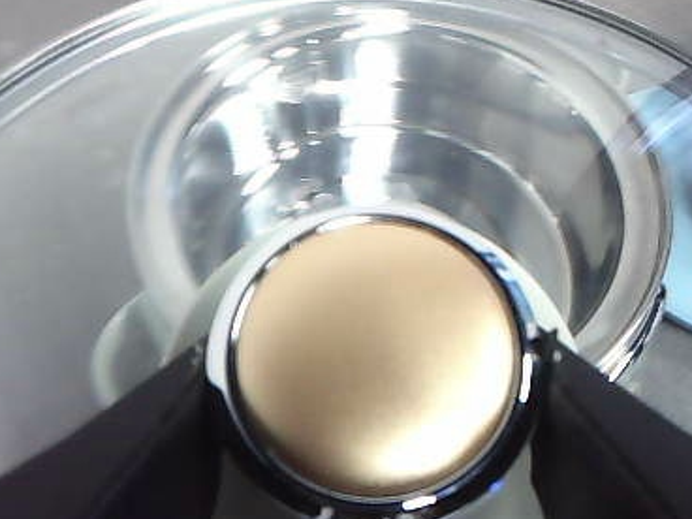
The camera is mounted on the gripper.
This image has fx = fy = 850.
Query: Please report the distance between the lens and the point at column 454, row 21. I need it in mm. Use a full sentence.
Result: From the viewpoint of this photo, the point at column 454, row 21 is 196mm away.
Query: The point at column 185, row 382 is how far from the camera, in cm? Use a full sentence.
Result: Measured from the camera, the point at column 185, row 382 is 11.2cm away.
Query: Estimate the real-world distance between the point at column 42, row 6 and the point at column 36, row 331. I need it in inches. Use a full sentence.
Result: Taking depth into account, the point at column 42, row 6 and the point at column 36, row 331 are 10.6in apart.
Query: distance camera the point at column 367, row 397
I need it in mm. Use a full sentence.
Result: The distance from the camera to the point at column 367, row 397 is 105mm.
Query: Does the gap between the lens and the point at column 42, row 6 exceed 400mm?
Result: yes
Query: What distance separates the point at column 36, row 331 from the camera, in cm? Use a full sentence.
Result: Relative to the camera, the point at column 36, row 331 sits at a depth of 51.0cm.
